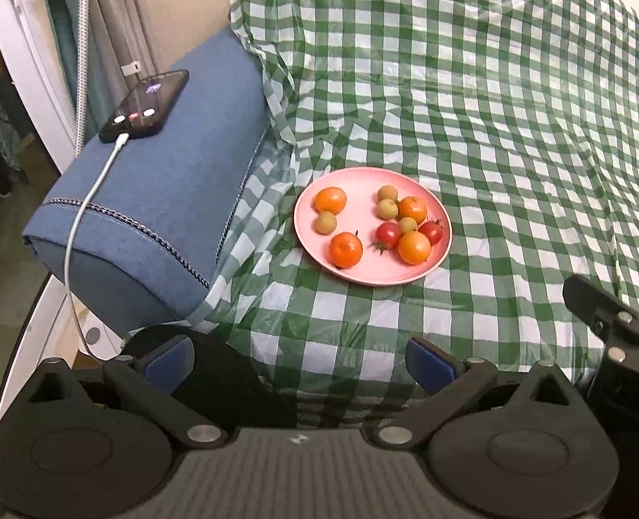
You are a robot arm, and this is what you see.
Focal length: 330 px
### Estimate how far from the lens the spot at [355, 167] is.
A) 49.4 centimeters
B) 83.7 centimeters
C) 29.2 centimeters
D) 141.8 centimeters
A) 49.4 centimeters

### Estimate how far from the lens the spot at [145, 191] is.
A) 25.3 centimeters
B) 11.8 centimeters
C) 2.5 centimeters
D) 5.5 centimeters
A) 25.3 centimeters

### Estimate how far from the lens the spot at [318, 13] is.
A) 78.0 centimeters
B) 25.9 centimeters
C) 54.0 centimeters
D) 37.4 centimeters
C) 54.0 centimeters

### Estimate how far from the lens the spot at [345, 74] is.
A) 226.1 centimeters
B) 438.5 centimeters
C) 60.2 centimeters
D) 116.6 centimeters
C) 60.2 centimeters

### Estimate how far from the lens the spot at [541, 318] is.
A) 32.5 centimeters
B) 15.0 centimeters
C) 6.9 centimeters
A) 32.5 centimeters

